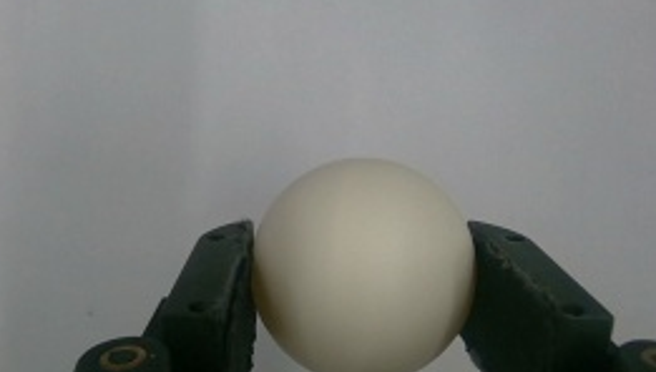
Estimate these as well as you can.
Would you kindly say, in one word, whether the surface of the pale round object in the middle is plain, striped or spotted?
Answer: Plain
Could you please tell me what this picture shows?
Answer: A plain off-white ball is held between the two dark fingers of a gripper, against a plain pale grey background.
Judging by depth only, is the spot at pixel (506, 174) nearer to the viewer than the white ball located at (363, 270)? Answer in JSON.
Answer: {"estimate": false}
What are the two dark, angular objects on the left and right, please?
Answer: Gripper fingers
